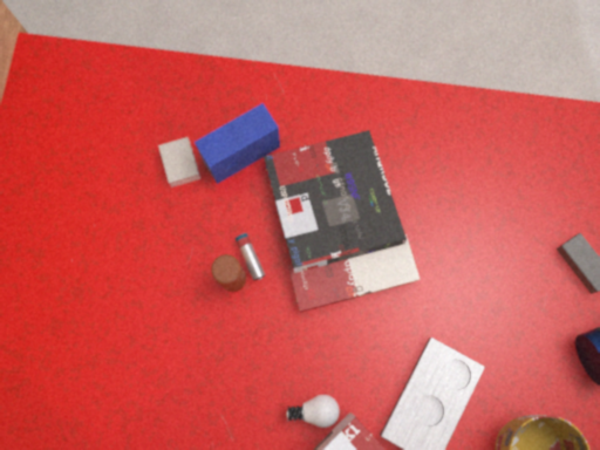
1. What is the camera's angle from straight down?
about 13 degrees
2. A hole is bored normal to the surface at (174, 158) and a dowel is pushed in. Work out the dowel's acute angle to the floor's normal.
about 0 degrees
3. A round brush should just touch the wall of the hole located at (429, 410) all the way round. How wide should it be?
about 3.0 centimeters
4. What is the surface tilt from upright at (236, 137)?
about 90 degrees
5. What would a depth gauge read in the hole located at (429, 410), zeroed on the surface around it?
about 0.6 centimeters
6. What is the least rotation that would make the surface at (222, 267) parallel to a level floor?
about 0 degrees
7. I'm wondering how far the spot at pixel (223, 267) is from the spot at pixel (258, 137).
about 13.9 centimeters
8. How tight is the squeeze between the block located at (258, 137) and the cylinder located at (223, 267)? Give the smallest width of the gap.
about 9.3 centimeters
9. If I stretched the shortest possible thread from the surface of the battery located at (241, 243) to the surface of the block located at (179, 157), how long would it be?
about 7.9 centimeters
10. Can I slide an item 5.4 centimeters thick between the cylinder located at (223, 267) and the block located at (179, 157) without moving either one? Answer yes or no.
yes
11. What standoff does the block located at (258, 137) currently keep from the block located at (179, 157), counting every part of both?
about 0.8 centimeters
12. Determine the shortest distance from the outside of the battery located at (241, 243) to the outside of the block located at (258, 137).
about 6.6 centimeters
